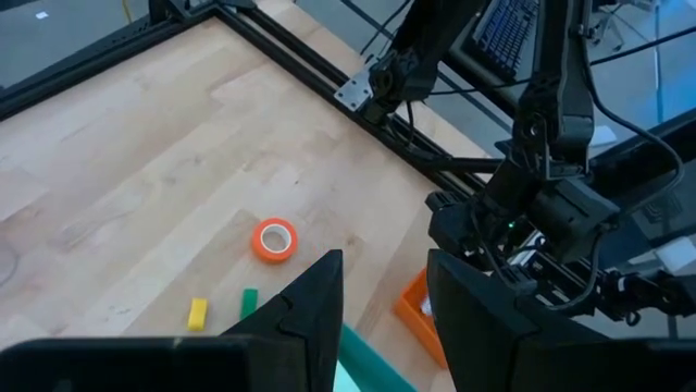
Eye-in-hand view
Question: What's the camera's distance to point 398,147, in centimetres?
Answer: 68.9 cm

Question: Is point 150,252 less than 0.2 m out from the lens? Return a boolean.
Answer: False

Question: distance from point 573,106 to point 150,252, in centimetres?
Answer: 51.5 cm

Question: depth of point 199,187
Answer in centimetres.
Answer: 51.0 cm

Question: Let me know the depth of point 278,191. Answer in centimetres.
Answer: 55.8 cm

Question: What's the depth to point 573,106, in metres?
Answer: 0.355 m

